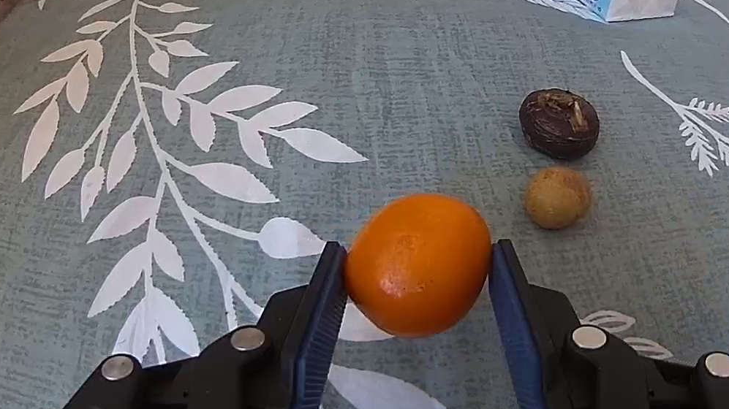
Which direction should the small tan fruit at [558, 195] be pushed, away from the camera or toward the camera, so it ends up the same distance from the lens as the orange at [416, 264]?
Toward the camera.
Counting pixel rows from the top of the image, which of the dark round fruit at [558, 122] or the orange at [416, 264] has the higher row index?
The orange.
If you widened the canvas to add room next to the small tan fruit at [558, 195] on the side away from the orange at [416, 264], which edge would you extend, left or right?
Right.
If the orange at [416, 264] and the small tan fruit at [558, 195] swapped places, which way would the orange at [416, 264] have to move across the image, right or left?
Right.
